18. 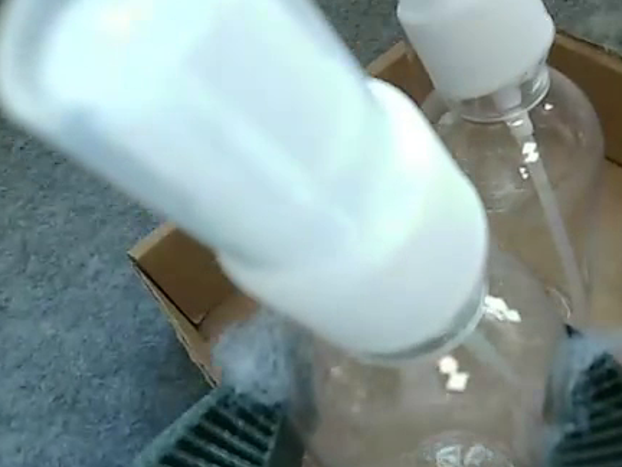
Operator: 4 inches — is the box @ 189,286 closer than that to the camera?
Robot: no
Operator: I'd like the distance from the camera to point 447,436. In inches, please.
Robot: 3.9 inches
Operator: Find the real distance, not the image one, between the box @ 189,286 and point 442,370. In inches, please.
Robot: 5.8 inches
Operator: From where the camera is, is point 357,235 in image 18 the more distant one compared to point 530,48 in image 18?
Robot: no
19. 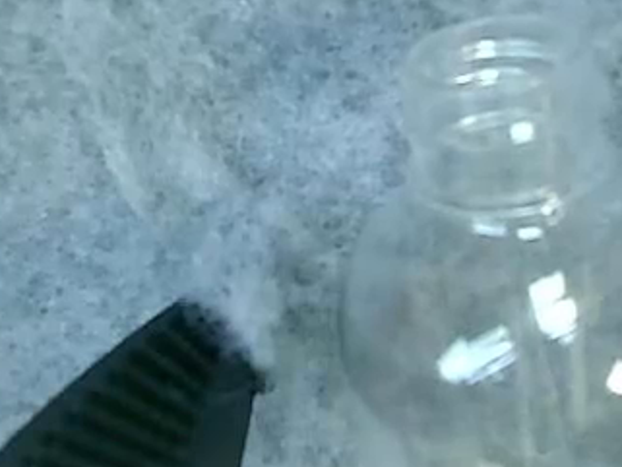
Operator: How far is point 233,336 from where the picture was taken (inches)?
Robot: 4.8 inches
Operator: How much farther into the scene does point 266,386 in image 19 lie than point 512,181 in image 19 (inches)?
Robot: 0.9 inches
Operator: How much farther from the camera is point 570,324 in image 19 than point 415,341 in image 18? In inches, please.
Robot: 1.1 inches
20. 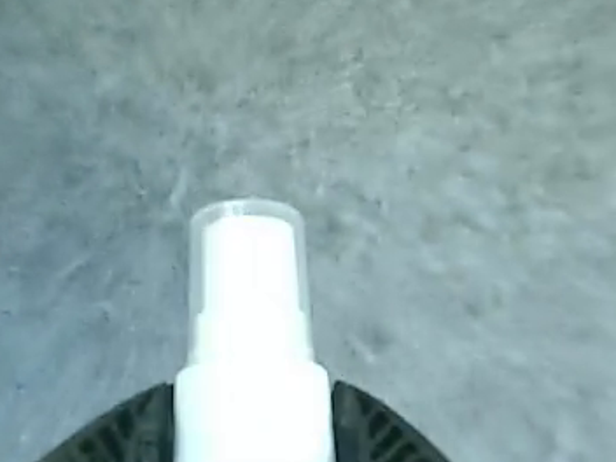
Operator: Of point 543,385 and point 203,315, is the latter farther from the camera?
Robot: no
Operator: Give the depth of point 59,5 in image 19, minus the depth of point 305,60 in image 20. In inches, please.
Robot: -3.8 inches
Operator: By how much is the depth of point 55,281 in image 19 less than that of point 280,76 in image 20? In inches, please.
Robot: 3.0 inches
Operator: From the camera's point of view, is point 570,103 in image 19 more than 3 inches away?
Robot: yes
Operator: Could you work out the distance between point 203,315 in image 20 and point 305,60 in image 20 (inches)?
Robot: 3.9 inches
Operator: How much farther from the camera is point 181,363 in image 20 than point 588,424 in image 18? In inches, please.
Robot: 3.5 inches
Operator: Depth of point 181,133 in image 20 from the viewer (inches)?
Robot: 7.6 inches
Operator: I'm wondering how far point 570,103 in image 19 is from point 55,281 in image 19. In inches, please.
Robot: 2.8 inches
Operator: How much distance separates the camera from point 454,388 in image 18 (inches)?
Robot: 3.7 inches
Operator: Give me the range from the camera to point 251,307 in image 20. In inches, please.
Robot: 4.4 inches
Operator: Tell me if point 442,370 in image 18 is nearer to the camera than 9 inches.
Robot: yes
